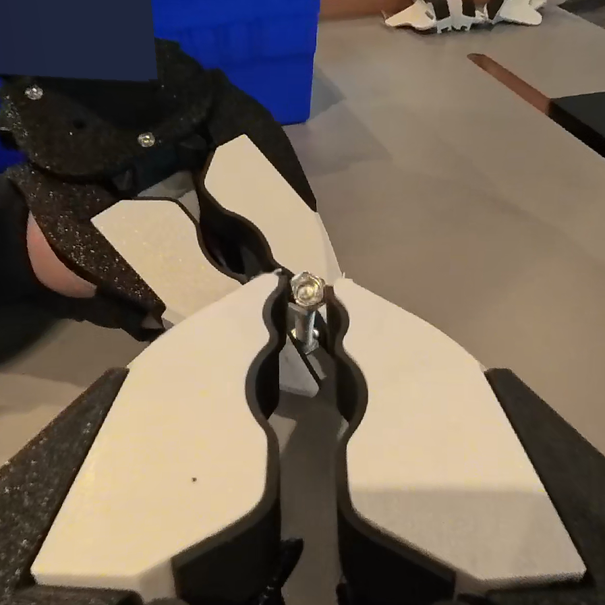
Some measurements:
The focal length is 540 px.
**i need the depth for the point at (523, 171)
In mm, please.**
368 millimeters.

**i need the depth for the point at (418, 346)
In mm, please.**
99 millimeters.

**i need the depth for the point at (291, 526)
In mm, please.**
187 millimeters.

**i need the depth for the point at (550, 185)
In mm, please.**
352 millimeters.

